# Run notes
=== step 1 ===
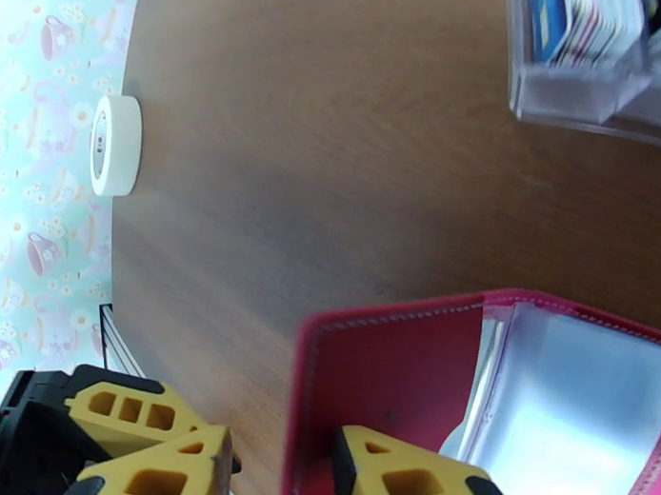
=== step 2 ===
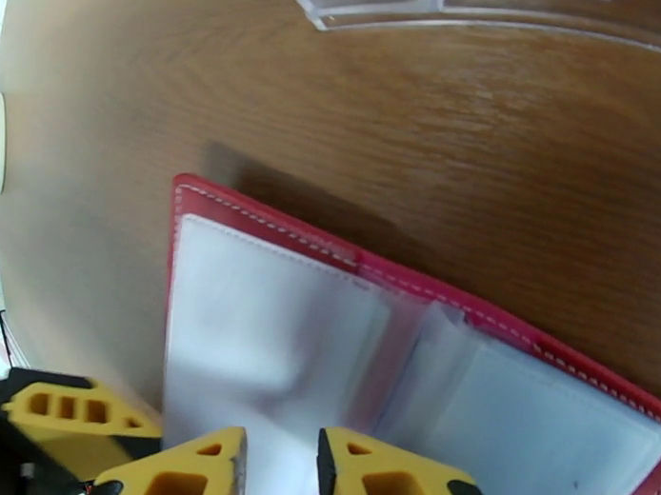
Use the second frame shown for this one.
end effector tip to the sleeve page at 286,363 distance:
2 centimetres.
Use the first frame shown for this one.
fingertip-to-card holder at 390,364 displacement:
Right by 2 centimetres / up by 1 centimetre / forward by 1 centimetre.
